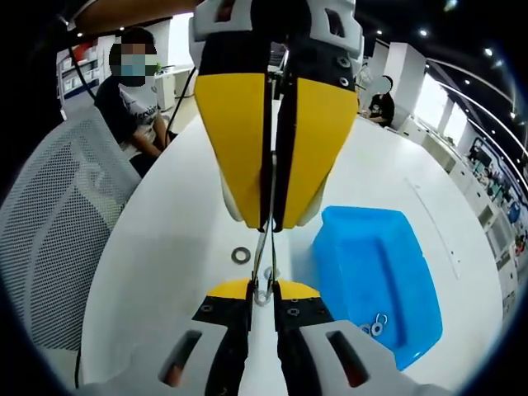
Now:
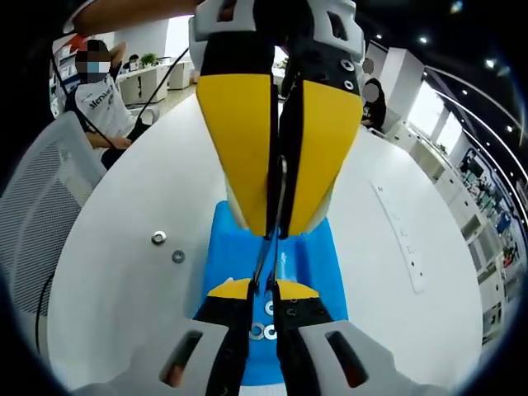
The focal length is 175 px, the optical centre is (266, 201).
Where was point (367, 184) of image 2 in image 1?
[406, 182]
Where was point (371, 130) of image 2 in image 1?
[386, 128]
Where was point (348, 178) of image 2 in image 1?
[392, 178]
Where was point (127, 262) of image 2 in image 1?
[203, 291]
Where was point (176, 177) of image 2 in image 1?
hidden
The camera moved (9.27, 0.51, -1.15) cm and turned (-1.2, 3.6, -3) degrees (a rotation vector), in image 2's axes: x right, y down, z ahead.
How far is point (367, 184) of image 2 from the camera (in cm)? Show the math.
Same point in image 1: (406, 182)
Lens distortion: too large to triangulate
Depth ≈ 36.5 cm
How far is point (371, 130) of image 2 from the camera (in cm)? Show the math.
Same point in image 1: (386, 128)
Lens distortion: too large to triangulate
Depth ≈ 163.7 cm
